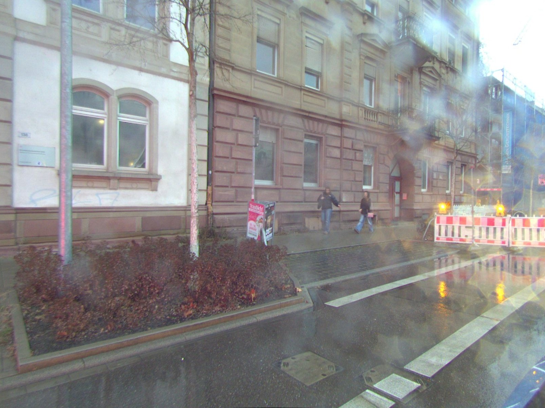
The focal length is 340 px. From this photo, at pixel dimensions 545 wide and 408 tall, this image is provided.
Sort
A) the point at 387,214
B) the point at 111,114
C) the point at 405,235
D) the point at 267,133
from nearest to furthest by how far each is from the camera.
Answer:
the point at 111,114
the point at 267,133
the point at 405,235
the point at 387,214

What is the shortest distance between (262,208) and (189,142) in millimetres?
3379

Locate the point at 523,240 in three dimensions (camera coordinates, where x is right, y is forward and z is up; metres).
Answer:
(7.87, 10.61, -1.11)

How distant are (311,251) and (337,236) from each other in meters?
2.76

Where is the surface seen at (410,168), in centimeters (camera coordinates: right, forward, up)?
(732, 1794, 181)

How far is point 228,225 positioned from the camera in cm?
1042

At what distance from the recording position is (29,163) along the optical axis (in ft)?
24.0

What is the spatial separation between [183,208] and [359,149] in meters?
8.32

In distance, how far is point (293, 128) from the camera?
474 inches

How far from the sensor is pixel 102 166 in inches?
332

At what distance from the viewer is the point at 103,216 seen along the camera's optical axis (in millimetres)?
8244

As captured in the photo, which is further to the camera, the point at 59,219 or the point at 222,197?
the point at 222,197

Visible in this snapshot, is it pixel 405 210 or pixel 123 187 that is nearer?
pixel 123 187

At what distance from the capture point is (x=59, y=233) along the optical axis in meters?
7.67

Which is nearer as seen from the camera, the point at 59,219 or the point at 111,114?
the point at 59,219

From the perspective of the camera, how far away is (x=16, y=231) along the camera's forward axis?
7.14 meters

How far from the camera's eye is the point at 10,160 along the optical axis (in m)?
7.03

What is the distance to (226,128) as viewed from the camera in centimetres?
1030

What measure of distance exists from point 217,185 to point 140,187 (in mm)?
2256

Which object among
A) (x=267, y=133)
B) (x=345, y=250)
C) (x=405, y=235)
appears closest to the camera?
(x=345, y=250)

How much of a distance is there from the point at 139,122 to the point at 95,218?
266 cm

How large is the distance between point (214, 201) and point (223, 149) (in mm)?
1528

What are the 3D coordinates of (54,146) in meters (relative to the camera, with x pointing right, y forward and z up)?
(-4.92, 7.61, 1.26)
